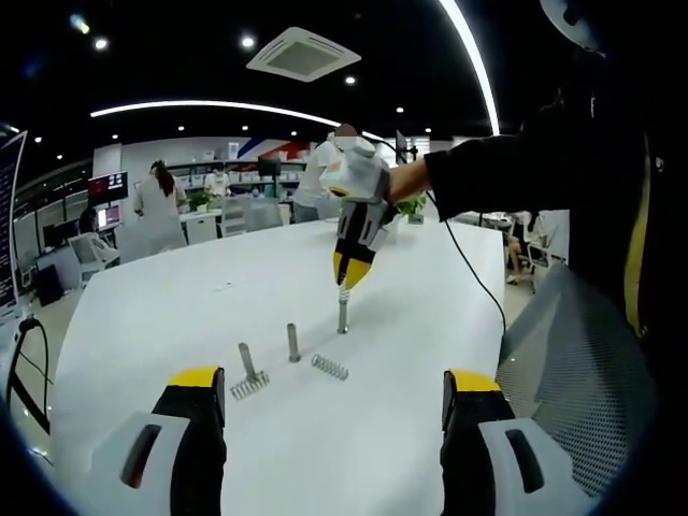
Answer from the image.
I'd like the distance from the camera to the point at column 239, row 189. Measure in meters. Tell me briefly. Close to 4.61 m.
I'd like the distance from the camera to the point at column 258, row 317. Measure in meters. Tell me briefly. Close to 0.40 m.
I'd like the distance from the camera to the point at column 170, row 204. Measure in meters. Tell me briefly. Close to 1.74 m.
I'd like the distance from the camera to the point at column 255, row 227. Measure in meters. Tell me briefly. Close to 2.85 m.
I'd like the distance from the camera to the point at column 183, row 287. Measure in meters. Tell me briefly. Close to 0.51 m.
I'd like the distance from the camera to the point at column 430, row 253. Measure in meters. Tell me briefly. Close to 0.83 m.
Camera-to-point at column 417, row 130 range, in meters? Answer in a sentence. The camera is 4.54 m from the point at column 417, row 130.
